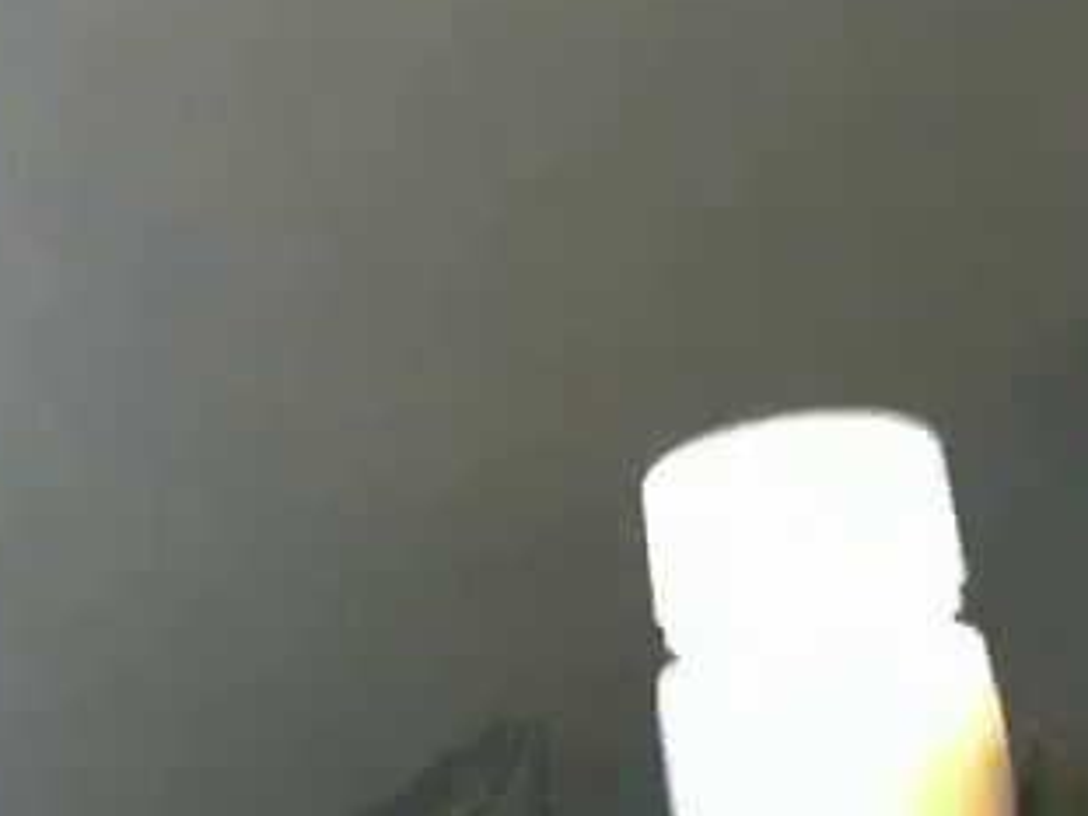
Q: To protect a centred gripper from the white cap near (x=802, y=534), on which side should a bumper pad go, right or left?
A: Right.
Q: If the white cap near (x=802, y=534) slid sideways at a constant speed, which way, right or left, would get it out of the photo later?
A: Left.
